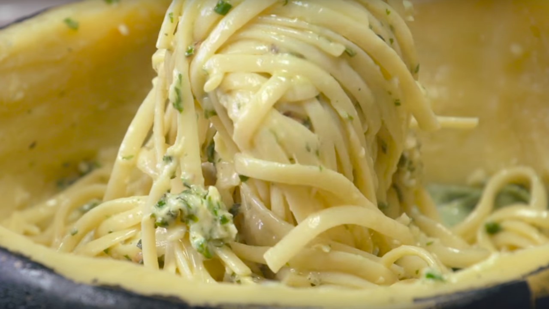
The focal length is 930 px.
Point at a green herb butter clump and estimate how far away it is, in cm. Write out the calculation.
Position in the image: (197, 217)
Edge pixels: (161, 198), (235, 237)
Apparent size = sqrt((235 - 161)**2 + (237 - 198)**2) = 84 px
Real size ~ 2.2 cm
Distance from the camera = focal length * real size / apparent size = 930 * 2.2 / 84 = 24.4 cm
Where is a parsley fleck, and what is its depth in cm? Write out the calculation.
Position in the image: (178, 94)
Edge pixels: (179, 73), (179, 111)
Apparent size = 111 - 73 = 38 px
Real size ~ 1.0 cm
Distance from the camera = focal length * real size / apparent size = 930 * 1.0 / 38 = 24.5 cm
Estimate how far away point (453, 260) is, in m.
0.28
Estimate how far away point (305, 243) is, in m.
0.24
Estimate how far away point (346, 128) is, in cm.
24.9
